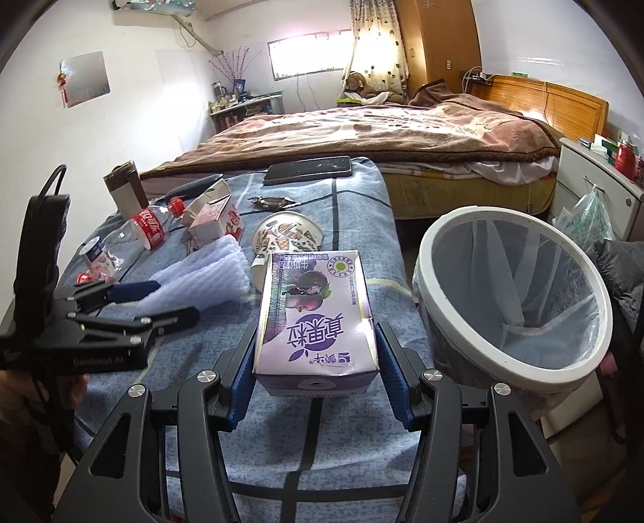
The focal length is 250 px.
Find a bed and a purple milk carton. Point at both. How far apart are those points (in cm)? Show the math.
Bed: pixel (382, 129), depth ≈ 89.9 cm
Purple milk carton: pixel (316, 314), depth ≈ 10.8 cm
Offset in the image plane ≈ 66.3 cm
Depth offset = 89.9 − 10.8 = 79.1 cm
Total distance = √(offset in the image plane² + depth offset²) = √(66.3² + 79.1²) = 103.2 cm
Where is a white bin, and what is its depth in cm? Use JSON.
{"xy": [511, 290], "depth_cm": 28.3}
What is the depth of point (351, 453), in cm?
10.8
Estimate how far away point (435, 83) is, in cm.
144.9
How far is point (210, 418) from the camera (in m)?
0.062
